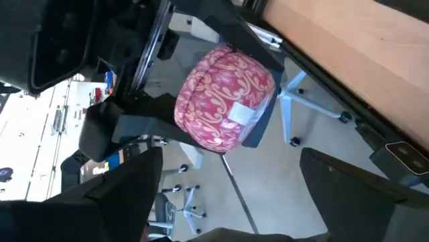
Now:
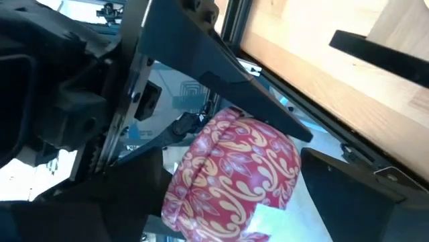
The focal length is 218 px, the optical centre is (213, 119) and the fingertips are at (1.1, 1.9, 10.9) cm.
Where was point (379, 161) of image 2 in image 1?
[391, 137]
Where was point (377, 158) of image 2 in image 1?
[390, 134]
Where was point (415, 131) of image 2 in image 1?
out of view
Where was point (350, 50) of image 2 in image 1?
[394, 4]
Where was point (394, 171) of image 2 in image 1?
[406, 145]
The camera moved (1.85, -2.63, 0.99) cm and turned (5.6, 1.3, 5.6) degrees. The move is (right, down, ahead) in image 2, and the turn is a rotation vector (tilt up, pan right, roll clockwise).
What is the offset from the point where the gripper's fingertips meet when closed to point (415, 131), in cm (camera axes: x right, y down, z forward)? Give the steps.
Match in image 1: out of view, so can't triangulate
Estimated depth ≈ 25.1 cm
Right of the camera ≈ 23.5 cm
Down from the camera ≈ 1.4 cm
From the fingertips = (right, down, depth) - fingertips = (23.5, 1.4, 25.1) - (1.1, 1.9, 10.9) = (22.4, -0.5, 14.2) cm
Would closing now pinch that exact spot? no
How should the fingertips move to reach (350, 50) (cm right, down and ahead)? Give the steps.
Match in image 1: (394, 4)
Lens distortion: small
Corrected for the turn = (394, 4) rotated by (-5.6, -1.3, -5.6) degrees = (367, 16)
Parallax in y = 16 - 50 = -34 px
Pixels from centre = 16 - 119 = -103 px
Depth = (focal length × move down - pixels from centre × move ahead) / parallax = (218 × (-2.63) - (-103) × 0.99) / (-34) = (-573.34 - (-101.97)) / (-34) = -471.37 / (-34) = 13.9 cm
Right of the camera = (x - centre x) × depth / focal length = (350 - 213) × 13.9 / 218 = 8.7 cm
Down from the camera = (y - centre y) × depth / focal length = (50 - 119) × 13.9 / 218 = -4.4 cm
From the fingertips = (right, down, depth) - fingertips = (8.7, -4.4, 13.9) - (1.1, 1.9, 10.9) = (7.6, -6.3, 3.0) cm
Would closing now pinch that exact spot? no
